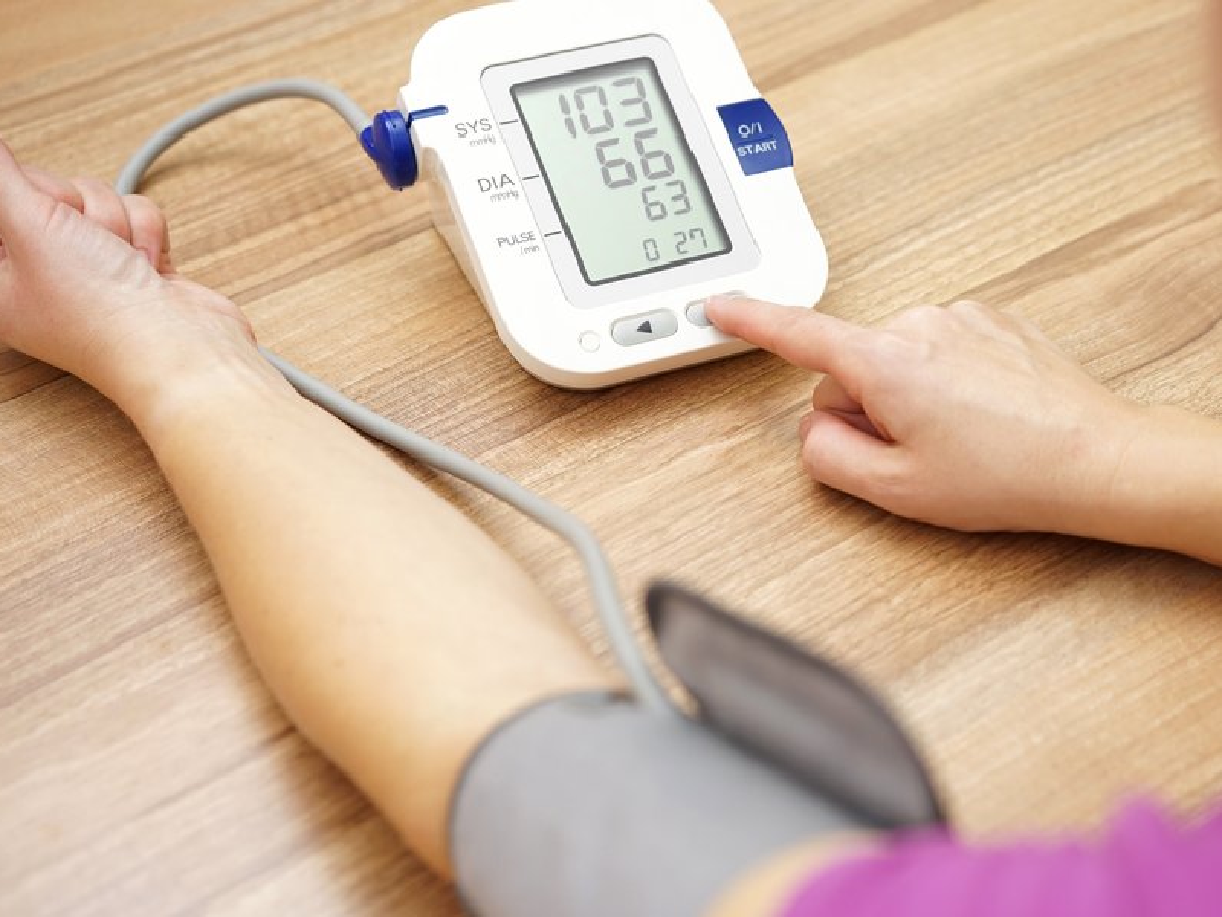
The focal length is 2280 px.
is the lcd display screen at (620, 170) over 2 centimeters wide Yes.
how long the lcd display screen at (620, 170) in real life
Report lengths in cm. 8 centimeters.
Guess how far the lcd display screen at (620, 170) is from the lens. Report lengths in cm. 84 centimeters.
